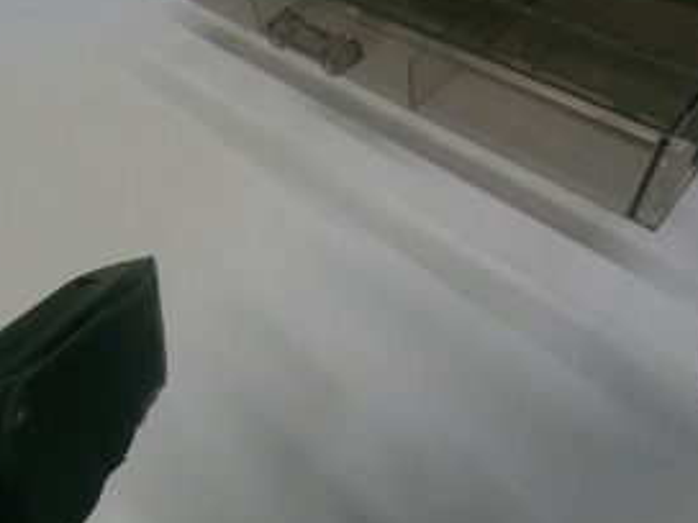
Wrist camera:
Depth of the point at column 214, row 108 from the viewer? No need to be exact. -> 23 cm
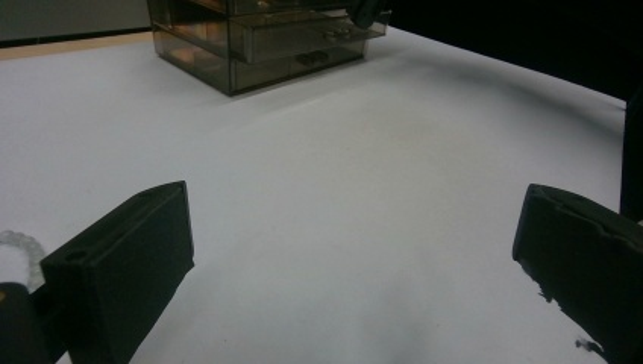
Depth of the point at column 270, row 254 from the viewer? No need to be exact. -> 18 cm
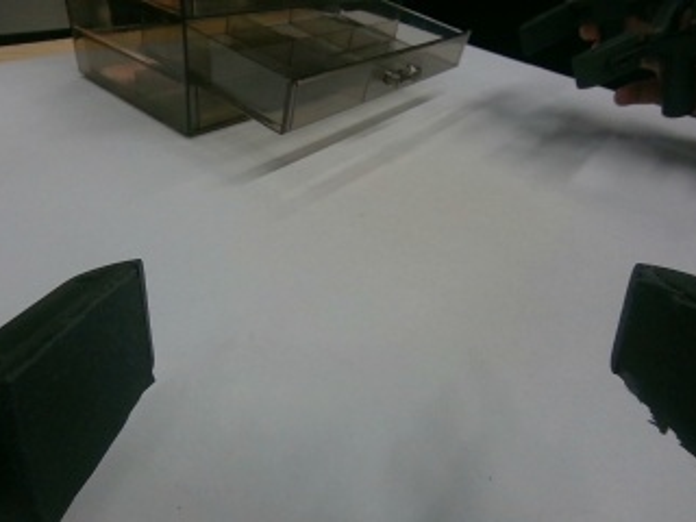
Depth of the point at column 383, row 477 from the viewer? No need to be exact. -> 15 cm
